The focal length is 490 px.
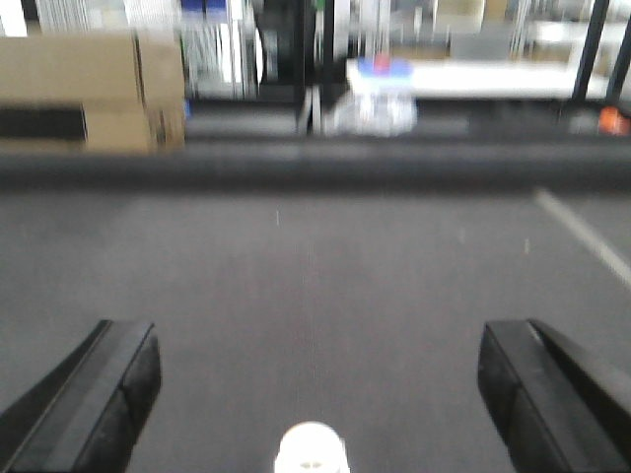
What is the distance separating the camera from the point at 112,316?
59.0 centimetres

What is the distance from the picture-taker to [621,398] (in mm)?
75

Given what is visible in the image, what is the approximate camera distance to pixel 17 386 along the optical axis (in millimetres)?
491

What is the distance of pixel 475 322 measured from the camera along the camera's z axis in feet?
1.895

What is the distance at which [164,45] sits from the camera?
93.4 cm

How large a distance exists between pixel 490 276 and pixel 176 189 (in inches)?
22.91

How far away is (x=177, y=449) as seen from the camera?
425mm

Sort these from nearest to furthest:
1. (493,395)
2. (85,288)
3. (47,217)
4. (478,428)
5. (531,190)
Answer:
(493,395), (478,428), (85,288), (47,217), (531,190)

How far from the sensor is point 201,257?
2.314ft

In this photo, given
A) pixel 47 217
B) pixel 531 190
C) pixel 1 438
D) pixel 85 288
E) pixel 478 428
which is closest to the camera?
pixel 1 438

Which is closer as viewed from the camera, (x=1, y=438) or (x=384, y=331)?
(x=1, y=438)

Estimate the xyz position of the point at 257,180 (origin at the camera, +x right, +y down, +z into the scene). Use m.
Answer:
(-0.110, -0.078, 0.946)

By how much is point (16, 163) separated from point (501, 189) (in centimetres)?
93.6

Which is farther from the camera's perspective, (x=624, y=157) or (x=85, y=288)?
(x=624, y=157)

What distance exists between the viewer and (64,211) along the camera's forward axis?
0.847 metres

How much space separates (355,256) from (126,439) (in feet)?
2.051

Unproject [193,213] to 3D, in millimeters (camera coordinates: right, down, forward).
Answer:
(-207, -13, 837)

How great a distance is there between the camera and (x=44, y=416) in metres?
0.076

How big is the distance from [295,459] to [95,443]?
0.871 feet

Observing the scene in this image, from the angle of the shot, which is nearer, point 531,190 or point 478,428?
point 478,428

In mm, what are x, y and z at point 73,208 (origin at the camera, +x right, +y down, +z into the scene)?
(-420, -21, 855)

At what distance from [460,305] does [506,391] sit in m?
0.541

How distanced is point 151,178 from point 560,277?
733 millimetres
